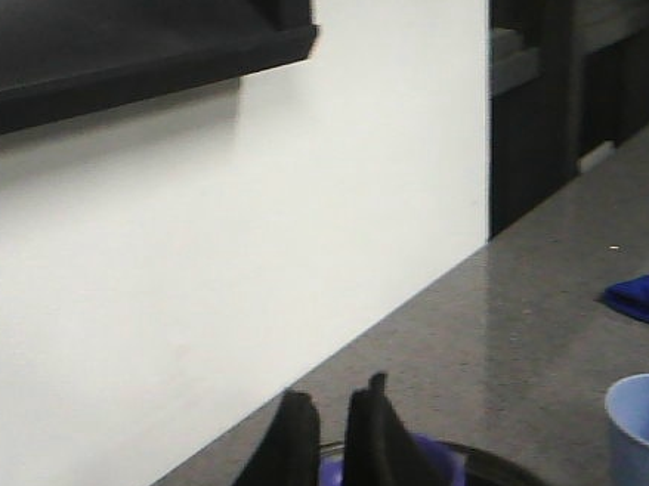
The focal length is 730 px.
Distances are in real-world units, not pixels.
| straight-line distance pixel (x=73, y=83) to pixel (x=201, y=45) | 4 inches |
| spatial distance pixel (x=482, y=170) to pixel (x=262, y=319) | 15 inches |
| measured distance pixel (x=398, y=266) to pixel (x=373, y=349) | 4 inches |
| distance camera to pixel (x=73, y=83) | 14 inches |
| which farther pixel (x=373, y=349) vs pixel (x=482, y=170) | pixel (x=482, y=170) |
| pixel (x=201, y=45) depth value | 17 inches |
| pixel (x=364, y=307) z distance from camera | 29 inches |
